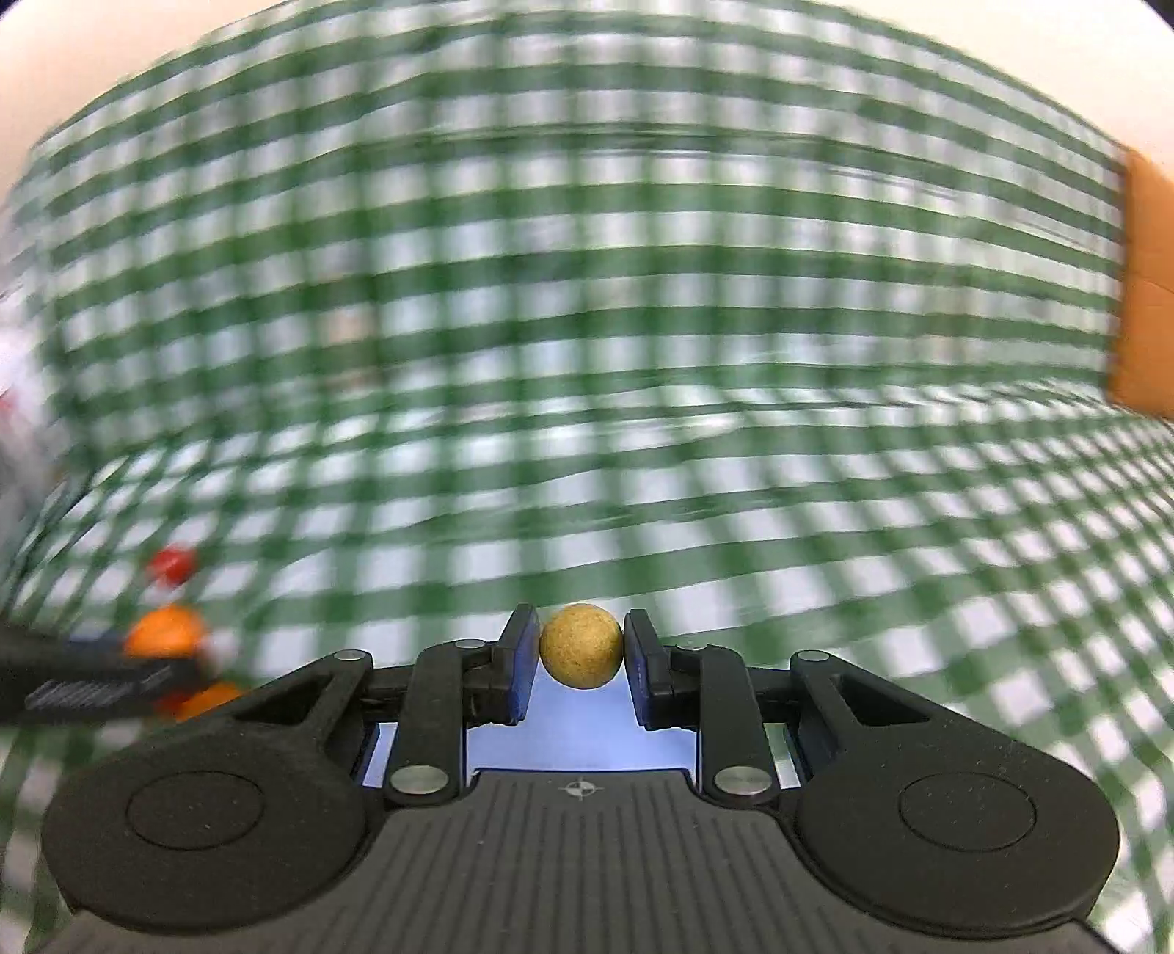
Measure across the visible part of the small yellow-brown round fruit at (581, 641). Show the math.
Real span ≈ 2.4 cm
Opposite edges: (581, 603), (581, 689)
Span in the image = 689 − 603 = 86 px
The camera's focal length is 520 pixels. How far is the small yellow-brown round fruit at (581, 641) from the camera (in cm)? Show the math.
Distance from the camera = focal length × real span / span in the image = 520 × 2.4 / 86 = 14.5 cm
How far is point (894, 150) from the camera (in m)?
0.329
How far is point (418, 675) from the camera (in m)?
0.088
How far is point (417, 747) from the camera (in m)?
0.067
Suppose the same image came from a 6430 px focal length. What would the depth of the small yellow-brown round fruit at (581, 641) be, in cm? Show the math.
Distance from the camera = focal length × real span / span in the image = 6430 × 2.4 / 86 = 179.4 cm
